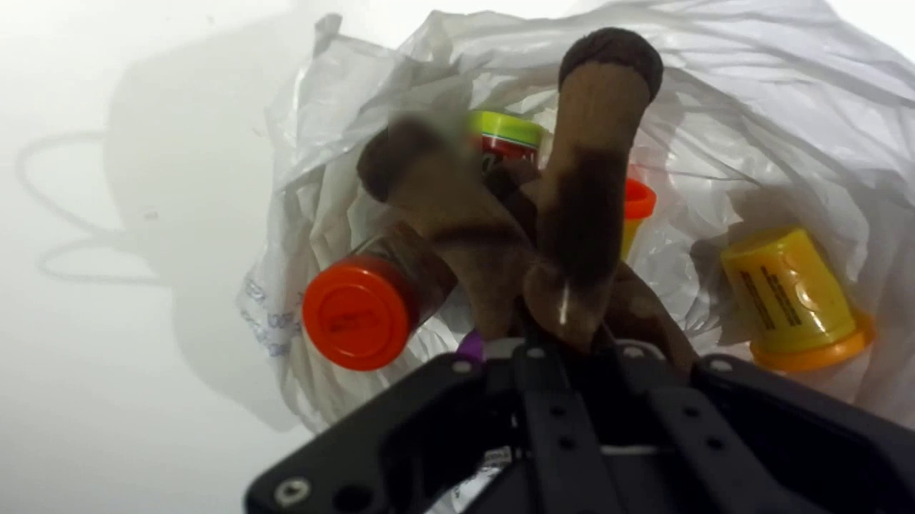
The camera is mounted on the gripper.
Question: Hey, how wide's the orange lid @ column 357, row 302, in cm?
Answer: 4.3 cm

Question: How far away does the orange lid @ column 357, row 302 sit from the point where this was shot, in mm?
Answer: 196 mm

